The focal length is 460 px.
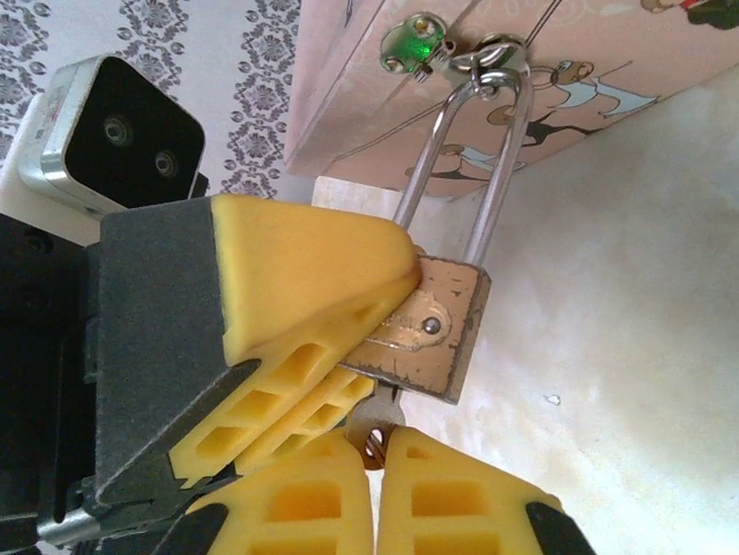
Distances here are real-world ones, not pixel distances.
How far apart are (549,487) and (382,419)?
92mm

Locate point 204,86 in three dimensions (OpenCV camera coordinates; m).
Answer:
(-0.200, -0.238, 0.546)

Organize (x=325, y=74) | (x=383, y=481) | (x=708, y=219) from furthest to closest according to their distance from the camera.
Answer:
(x=325, y=74)
(x=708, y=219)
(x=383, y=481)

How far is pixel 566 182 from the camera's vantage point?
159 millimetres

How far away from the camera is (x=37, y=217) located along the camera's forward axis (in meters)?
0.13

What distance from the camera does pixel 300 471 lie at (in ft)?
0.24

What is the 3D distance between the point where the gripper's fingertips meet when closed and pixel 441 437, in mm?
130

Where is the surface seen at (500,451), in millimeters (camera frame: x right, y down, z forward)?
(50, 65, 174)

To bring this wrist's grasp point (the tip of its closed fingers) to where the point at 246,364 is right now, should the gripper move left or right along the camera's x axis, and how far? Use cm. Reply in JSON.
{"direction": "left", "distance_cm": 2.1}

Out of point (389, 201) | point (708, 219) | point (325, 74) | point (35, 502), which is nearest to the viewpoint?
point (35, 502)

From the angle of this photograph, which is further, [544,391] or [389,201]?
[389,201]

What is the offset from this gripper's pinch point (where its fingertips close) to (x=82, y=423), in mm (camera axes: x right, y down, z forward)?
(-63, -5, 4)

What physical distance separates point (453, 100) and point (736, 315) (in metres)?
0.08

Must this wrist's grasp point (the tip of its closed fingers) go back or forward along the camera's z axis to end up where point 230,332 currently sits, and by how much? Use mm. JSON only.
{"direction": "back", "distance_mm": 18}

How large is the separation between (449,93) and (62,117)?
106 mm

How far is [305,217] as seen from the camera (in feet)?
0.29

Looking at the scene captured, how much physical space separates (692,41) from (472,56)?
0.05 metres

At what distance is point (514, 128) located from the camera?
0.10 m

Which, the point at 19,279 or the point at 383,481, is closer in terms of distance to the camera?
the point at 383,481

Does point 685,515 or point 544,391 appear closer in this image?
point 685,515

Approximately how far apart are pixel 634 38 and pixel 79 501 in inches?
5.95

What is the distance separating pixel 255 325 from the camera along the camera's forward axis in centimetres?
7.4

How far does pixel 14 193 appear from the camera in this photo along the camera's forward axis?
12.4 cm

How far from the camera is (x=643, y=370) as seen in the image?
0.12 m

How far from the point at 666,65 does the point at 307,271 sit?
103mm

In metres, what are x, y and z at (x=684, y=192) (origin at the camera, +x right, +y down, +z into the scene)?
(0.083, -0.024, 0.118)

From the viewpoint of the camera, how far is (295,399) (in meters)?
0.09
